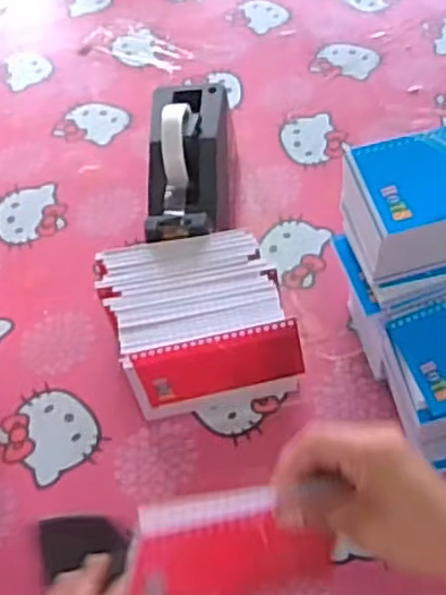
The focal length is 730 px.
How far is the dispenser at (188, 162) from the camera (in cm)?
72.2
